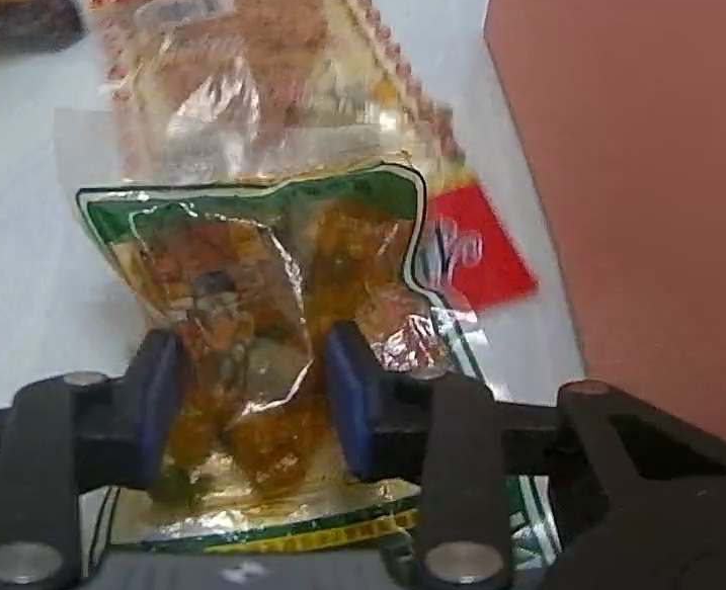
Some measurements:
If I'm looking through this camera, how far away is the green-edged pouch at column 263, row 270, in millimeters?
153 mm.
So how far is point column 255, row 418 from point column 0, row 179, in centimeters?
13 cm.
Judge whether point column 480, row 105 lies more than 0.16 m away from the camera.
Yes.
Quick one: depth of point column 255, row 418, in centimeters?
14 cm.
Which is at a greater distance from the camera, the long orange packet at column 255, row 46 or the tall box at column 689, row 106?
The long orange packet.
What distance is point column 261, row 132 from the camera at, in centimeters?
23 cm.
